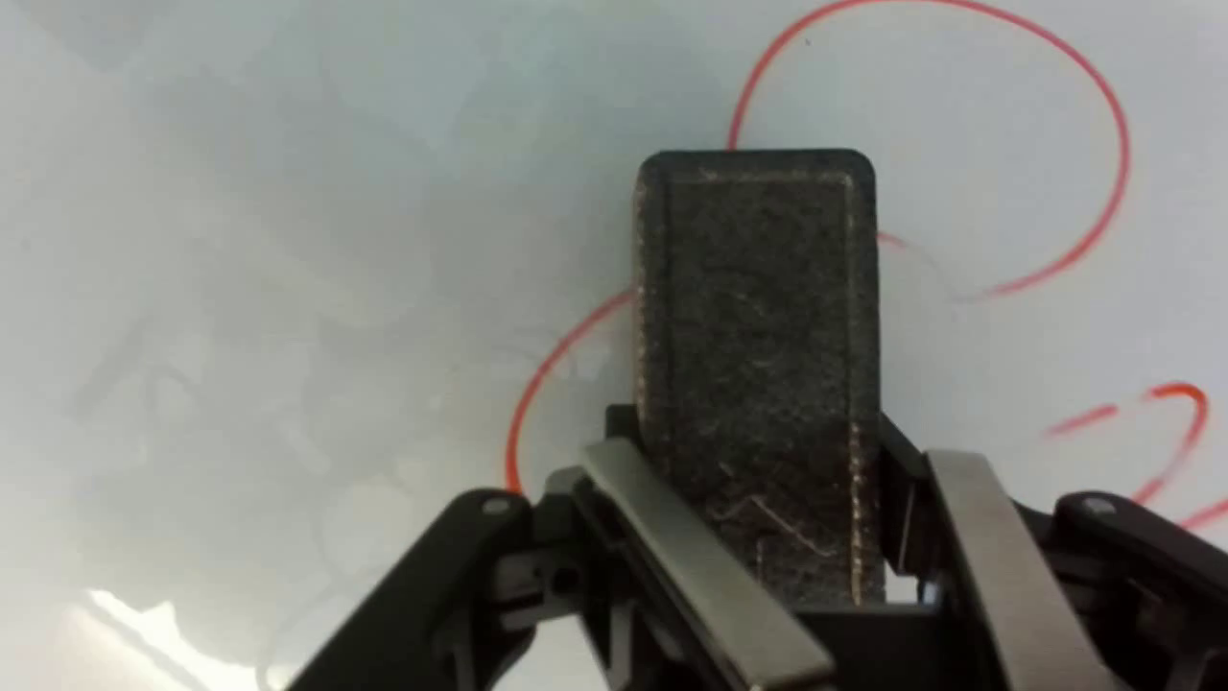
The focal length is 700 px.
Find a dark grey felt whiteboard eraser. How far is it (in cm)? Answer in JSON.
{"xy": [756, 250], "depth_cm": 13.9}
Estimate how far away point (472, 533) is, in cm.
10.7
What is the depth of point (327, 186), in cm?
18.8
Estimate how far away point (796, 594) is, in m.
0.14
